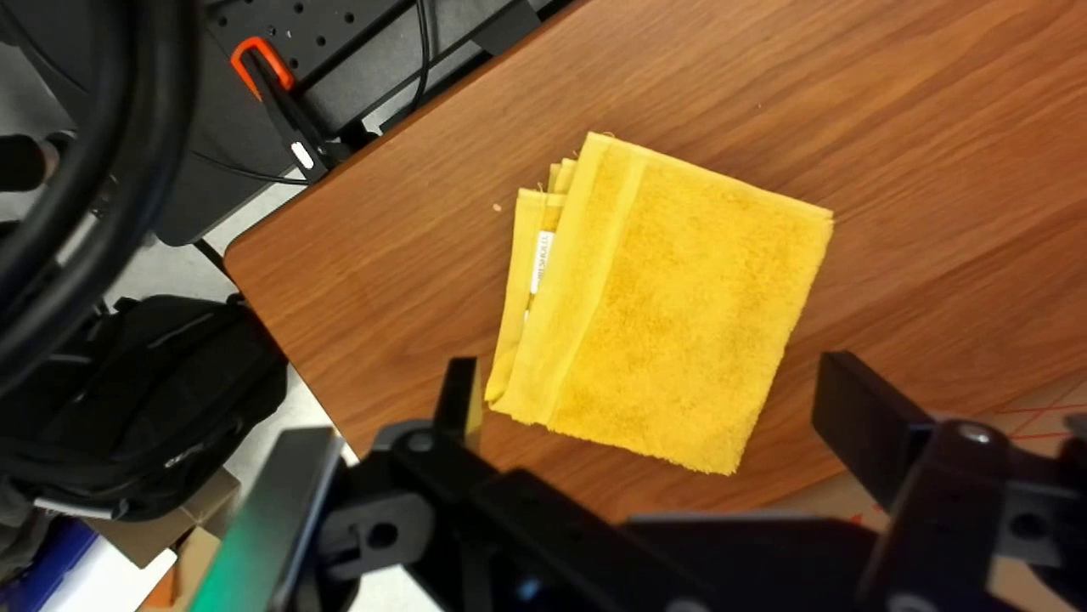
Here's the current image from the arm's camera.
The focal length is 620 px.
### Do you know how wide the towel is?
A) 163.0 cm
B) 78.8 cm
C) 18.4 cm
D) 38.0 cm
C) 18.4 cm

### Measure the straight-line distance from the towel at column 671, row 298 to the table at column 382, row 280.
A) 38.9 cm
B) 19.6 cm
B) 19.6 cm

